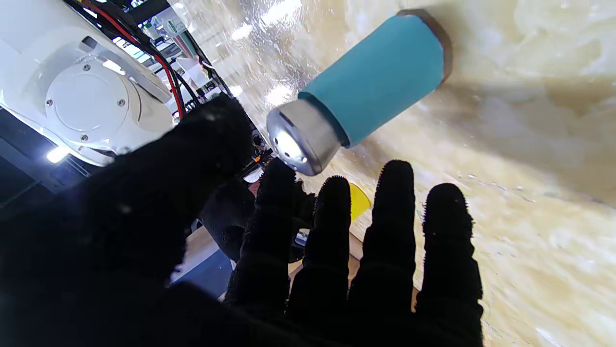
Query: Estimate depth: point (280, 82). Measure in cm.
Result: 36.5 cm
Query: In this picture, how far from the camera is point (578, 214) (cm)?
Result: 12.4 cm
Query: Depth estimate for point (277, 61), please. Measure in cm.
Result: 32.1 cm
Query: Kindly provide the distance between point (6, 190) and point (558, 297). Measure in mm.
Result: 5071 mm
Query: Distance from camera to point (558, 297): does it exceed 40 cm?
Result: no
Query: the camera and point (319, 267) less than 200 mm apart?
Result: yes
